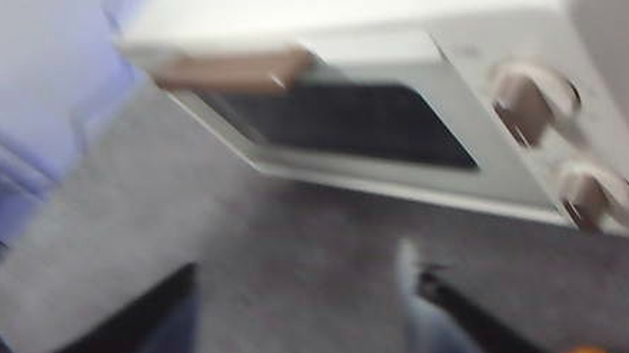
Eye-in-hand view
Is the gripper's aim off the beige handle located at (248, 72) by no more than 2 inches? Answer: yes
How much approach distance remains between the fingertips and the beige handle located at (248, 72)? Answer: 221 millimeters
